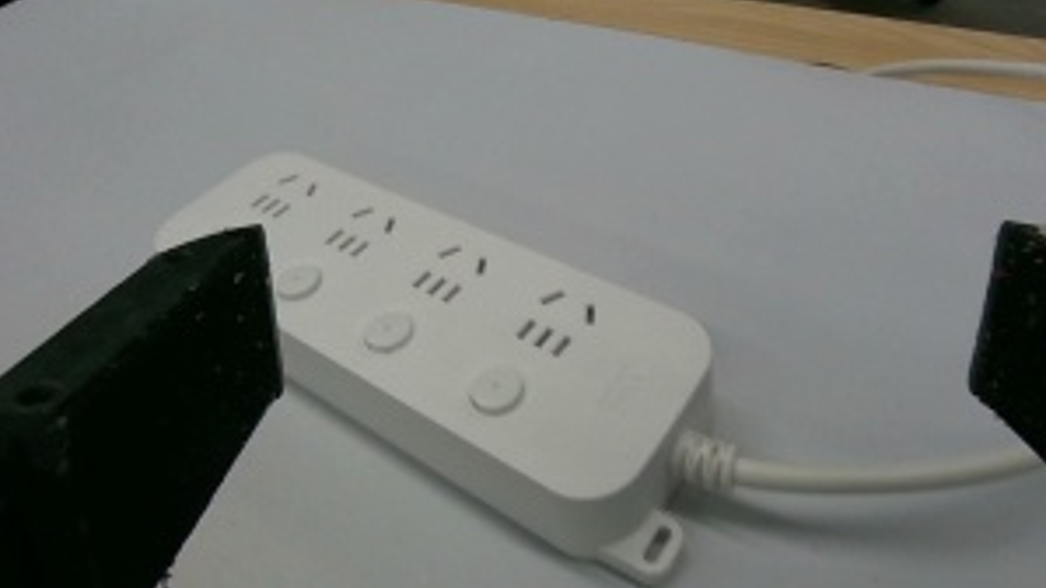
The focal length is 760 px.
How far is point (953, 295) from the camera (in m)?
0.26
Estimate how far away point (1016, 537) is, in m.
0.19
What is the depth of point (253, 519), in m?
0.22
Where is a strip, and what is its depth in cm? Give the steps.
Pixel: (446, 330)
Endpoints: (377, 432), (479, 228)
Apparent size = √((479 - 377)² + (432 - 228)²) = 228 px
Actual size ≈ 7.3 cm
Distance from the camera = focal length × actual size / apparent size = 760 × 7.3 / 228 = 24.3 cm
